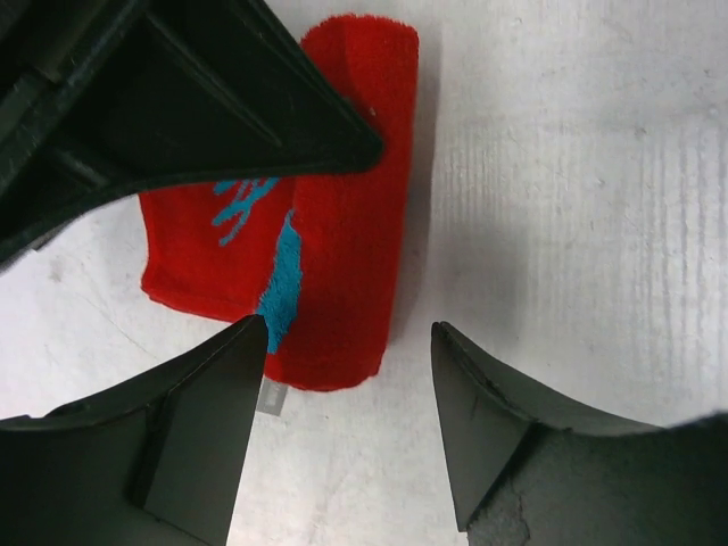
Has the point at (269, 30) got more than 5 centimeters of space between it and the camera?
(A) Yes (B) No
A
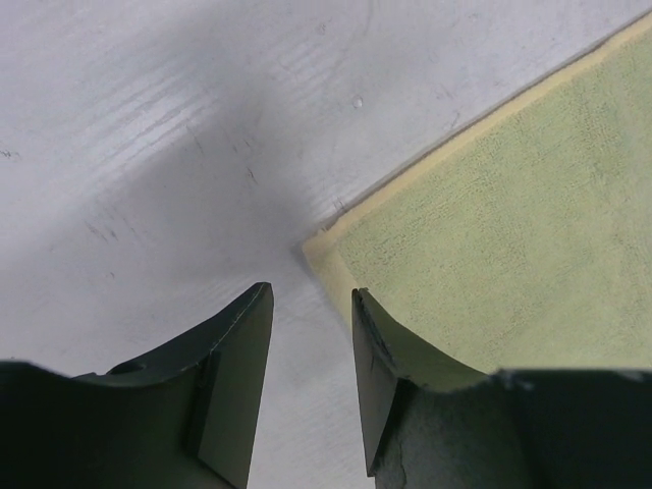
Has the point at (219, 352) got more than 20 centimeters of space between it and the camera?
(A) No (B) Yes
A
